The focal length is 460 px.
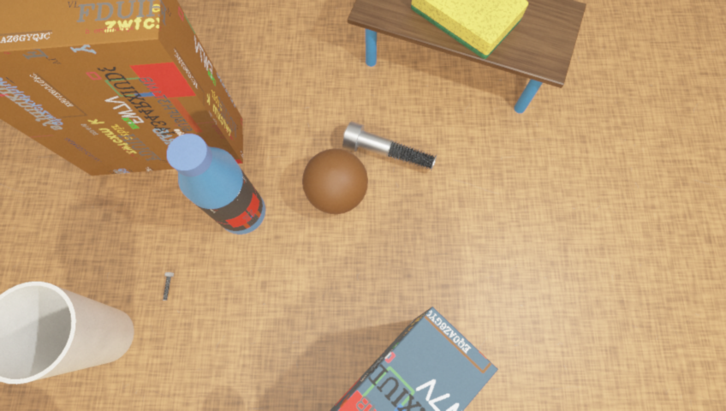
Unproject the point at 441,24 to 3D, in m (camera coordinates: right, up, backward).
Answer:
(0.078, 0.181, -0.461)

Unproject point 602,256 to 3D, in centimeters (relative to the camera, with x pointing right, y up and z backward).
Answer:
(24.6, -5.2, -47.6)

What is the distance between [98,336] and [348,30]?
0.421 metres

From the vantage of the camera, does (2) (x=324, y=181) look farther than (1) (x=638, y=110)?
No

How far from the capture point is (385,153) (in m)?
0.493

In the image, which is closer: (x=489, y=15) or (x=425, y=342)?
(x=425, y=342)

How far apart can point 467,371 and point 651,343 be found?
0.258 metres

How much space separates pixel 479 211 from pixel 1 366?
1.444 feet

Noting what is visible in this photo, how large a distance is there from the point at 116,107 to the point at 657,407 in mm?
553

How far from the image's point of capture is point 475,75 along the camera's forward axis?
541 mm

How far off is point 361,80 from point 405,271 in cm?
22.9

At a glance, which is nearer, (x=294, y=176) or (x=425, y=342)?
(x=425, y=342)

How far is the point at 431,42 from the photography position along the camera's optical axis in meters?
0.465

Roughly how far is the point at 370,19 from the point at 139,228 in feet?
1.074

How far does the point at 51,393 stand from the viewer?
444 millimetres

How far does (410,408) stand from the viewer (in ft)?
0.979

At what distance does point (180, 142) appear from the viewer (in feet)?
1.146

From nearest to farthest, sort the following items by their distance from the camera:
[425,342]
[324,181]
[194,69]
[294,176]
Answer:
[425,342] → [194,69] → [324,181] → [294,176]

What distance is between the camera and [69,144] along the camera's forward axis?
436mm

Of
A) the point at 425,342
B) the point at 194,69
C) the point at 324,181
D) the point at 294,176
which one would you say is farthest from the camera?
the point at 294,176

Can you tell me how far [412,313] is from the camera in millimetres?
461

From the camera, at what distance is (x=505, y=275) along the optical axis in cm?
47.1

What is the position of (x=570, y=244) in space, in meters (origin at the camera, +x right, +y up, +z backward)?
(0.216, -0.040, -0.480)
